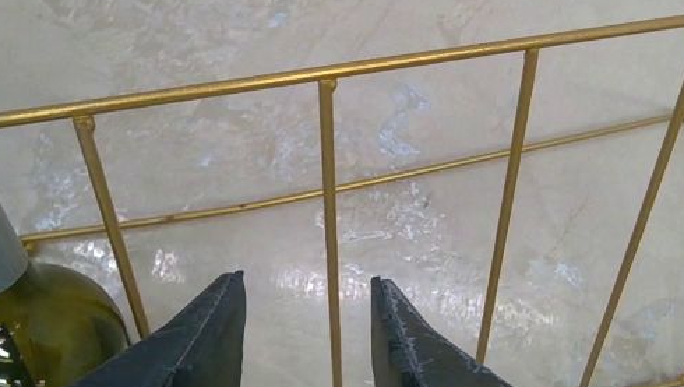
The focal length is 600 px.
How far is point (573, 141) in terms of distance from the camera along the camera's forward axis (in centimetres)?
46.1

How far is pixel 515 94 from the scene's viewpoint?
46.1 cm

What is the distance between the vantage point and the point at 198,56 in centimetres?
42.2

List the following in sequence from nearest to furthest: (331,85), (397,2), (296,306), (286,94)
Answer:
(331,85) < (296,306) < (286,94) < (397,2)

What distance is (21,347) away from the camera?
202mm

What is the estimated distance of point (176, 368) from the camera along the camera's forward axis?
0.088m

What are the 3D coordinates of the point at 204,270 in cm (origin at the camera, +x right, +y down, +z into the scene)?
(-9.1, 5.0, 39.5)

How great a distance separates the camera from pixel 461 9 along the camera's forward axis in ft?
1.532

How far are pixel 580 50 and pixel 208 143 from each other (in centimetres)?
30.1

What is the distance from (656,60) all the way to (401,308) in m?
0.466

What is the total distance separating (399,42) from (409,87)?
3.6 centimetres

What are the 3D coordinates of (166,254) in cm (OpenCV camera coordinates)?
(-11.5, 4.0, 39.3)

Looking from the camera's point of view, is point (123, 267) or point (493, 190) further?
point (493, 190)

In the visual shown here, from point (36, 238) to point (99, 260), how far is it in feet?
0.135

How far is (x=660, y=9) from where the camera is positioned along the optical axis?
50.1cm

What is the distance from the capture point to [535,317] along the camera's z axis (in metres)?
0.429

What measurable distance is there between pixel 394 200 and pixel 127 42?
0.217m

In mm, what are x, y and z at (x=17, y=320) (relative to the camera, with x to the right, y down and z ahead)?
(-109, 43, 200)

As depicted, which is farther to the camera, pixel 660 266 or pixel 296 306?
pixel 660 266

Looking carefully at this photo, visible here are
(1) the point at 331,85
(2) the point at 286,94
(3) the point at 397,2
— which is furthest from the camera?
(3) the point at 397,2

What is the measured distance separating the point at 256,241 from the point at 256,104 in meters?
0.097

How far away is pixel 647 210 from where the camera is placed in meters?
0.307

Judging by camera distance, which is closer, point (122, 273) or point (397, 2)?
point (122, 273)
